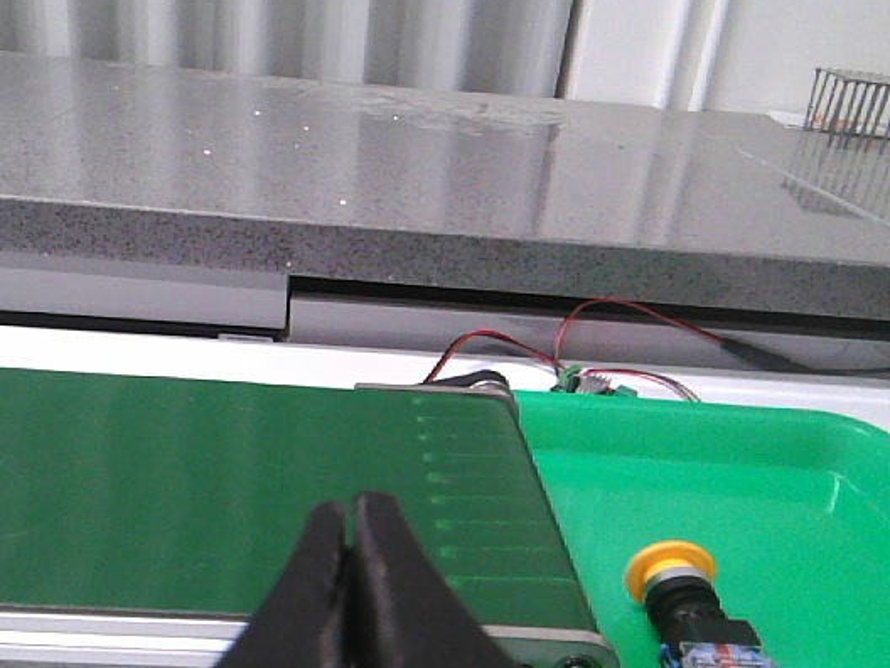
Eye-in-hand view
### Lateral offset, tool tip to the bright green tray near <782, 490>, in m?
It comes to 0.240 m to the right.

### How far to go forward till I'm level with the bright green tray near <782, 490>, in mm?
313 mm in the pointing direction.

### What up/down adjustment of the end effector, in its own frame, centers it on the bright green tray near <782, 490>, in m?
It's 0.174 m down in the gripper's frame.

